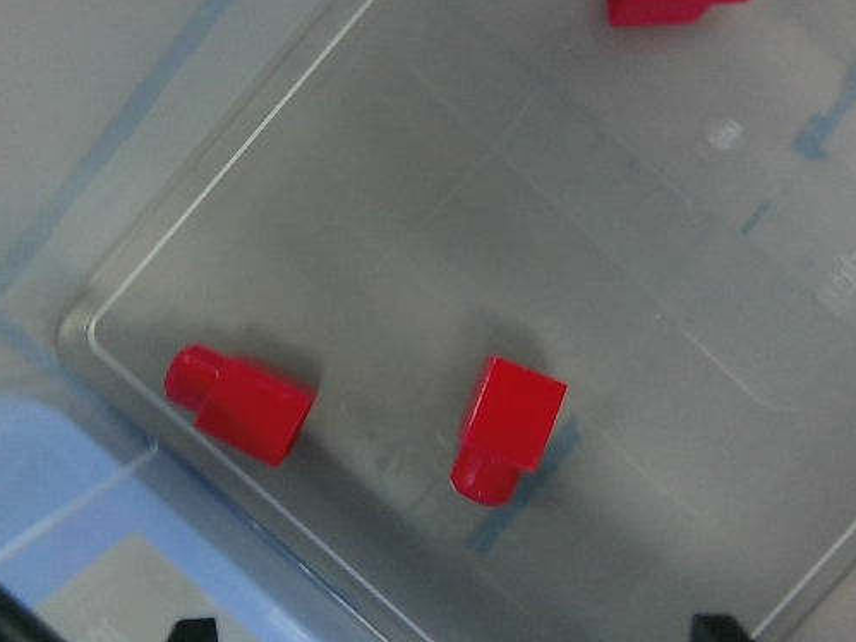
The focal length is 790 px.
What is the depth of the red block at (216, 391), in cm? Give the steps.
True size ~ 5.7 cm
Edges: (170, 369), (299, 431)
Apparent size = sqrt((299 - 170)**2 + (431 - 369)**2) = 143 px
Depth = focal length * true size / apparent size = 790 * 5.7 / 143 = 31.5 cm
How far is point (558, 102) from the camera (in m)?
0.342
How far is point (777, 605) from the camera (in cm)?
34.7
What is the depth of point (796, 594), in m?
0.347
